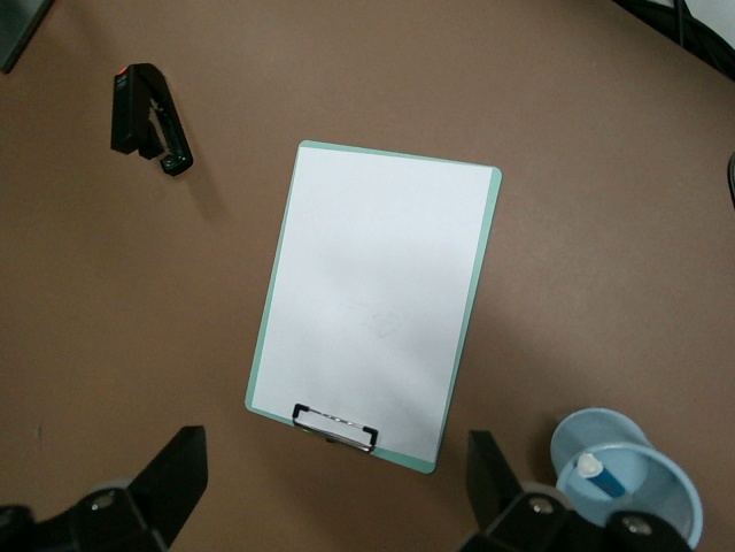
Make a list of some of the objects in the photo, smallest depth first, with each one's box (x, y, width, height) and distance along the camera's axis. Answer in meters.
blue marker: [577, 453, 49, 46]; 0.293 m
light blue cup: [551, 408, 152, 141]; 0.343 m
white paper: [252, 145, 241, 317]; 0.464 m
black stapler: [111, 63, 82, 113]; 0.505 m

